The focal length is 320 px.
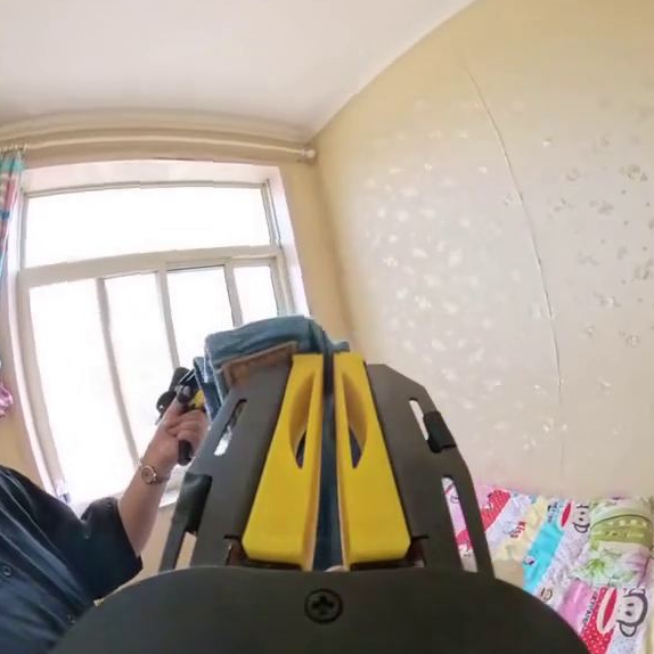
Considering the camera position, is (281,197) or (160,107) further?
(281,197)

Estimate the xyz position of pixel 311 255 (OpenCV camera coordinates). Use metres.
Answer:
(-0.115, -0.533, 2.368)

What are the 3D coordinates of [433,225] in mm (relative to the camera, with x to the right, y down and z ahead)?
(604, -586, 1724)

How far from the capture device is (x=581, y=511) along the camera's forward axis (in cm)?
103.3

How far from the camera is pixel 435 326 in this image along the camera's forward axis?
1.798 metres

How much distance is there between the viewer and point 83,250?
172.5cm

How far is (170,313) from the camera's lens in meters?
1.933

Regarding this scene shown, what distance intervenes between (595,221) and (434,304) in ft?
3.176

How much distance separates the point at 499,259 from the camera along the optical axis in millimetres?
1433

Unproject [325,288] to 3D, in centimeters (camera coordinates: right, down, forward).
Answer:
(-1.3, -28.4, 237.9)

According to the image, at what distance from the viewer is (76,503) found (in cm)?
133.9

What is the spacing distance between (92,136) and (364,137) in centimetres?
181.8

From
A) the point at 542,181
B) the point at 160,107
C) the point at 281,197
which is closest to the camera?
the point at 542,181

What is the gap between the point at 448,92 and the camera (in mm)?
1471

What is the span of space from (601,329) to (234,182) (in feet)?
8.524

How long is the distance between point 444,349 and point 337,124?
1.872 metres

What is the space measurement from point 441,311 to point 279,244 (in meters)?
1.372

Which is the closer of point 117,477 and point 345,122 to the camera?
point 117,477

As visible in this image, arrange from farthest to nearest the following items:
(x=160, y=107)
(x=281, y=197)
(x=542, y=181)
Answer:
(x=281, y=197)
(x=160, y=107)
(x=542, y=181)

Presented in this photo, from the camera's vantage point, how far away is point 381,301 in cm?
212.8

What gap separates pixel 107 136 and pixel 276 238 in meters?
1.458

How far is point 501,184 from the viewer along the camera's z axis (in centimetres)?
135.8

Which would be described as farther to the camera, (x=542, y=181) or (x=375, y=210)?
(x=375, y=210)
